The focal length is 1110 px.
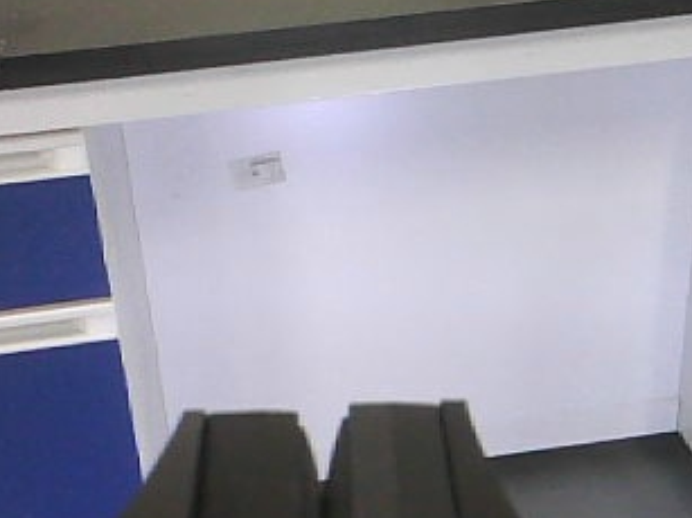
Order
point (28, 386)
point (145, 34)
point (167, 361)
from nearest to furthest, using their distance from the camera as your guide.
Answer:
point (145, 34) → point (28, 386) → point (167, 361)

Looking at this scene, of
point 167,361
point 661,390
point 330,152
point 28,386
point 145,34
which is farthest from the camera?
point 661,390

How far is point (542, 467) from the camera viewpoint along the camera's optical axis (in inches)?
58.65

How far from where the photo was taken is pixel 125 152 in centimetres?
119.2

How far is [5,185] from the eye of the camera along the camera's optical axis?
2.704 ft

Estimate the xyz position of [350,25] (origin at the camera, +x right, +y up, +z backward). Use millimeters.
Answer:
(3, 165, -781)

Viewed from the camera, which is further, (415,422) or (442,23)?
(442,23)

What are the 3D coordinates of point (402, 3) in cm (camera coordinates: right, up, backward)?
(4.1, 18.7, -80.6)

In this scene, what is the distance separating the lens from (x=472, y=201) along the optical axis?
130.4 centimetres

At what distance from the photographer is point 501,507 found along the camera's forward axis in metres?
0.100

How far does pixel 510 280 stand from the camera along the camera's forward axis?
136.9cm

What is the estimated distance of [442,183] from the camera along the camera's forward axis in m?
1.286

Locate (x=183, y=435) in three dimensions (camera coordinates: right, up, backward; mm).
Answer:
(-16, -18, -111)

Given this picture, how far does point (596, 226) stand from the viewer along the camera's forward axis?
4.435 ft

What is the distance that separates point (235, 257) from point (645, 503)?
23.92 inches

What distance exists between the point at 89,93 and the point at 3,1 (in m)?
0.154

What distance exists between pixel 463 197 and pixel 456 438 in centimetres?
120.1

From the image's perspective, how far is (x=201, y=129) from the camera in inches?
47.36

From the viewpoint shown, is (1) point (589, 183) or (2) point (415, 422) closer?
(2) point (415, 422)

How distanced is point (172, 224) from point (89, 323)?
37.3 centimetres

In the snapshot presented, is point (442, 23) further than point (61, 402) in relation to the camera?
No

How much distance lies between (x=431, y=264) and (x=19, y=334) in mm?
582

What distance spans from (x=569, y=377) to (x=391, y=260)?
30.9 cm
